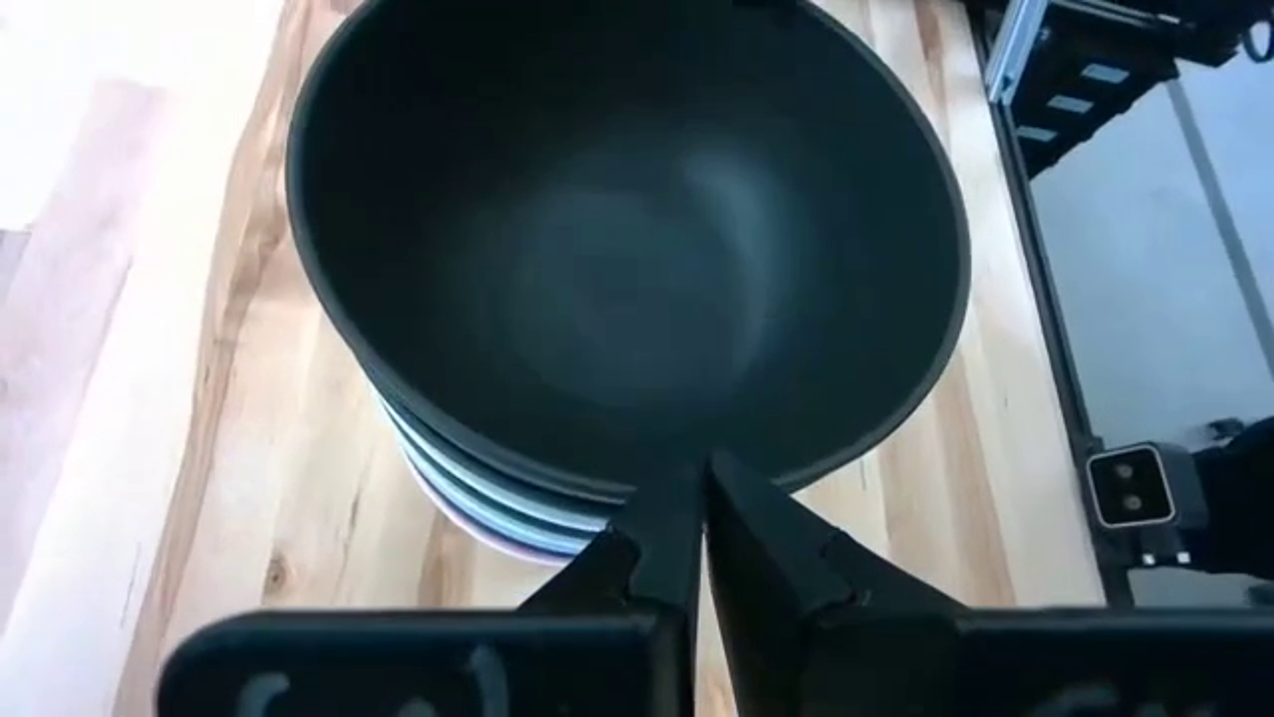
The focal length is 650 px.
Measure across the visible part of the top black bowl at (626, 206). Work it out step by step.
Physical span ≈ 14.9 cm
Edges: (301, 249), (968, 249)
Apparent span = 968 - 301 = 667 px
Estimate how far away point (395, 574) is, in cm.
29.0
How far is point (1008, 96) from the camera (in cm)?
51.8
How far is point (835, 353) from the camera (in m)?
0.174
